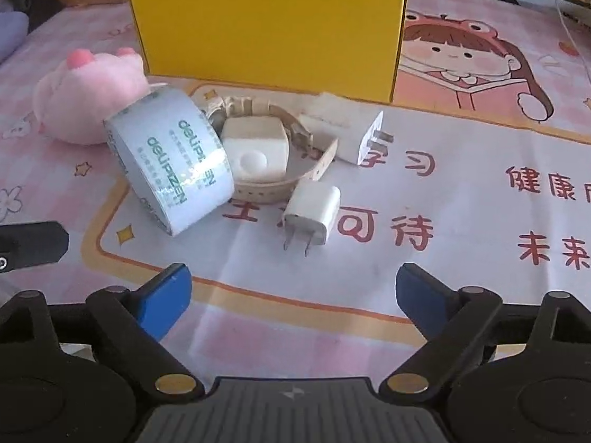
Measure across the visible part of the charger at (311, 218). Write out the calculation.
Physical size: about 2.9 cm
Opposite edges: (284, 209), (332, 225)
Size in the image = sqrt((332 - 284)^2 + (225 - 209)^2) = 51 px
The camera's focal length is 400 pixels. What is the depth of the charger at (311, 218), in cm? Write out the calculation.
Depth = focal length * physical size / size in the image = 400 * 2.9 / 51 = 22.7 cm
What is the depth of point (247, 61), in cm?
33.2
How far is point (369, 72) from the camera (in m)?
0.311
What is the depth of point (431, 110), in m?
0.324
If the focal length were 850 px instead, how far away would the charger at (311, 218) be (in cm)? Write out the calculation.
Depth = focal length * physical size / size in the image = 850 * 2.9 / 51 = 48.3 cm
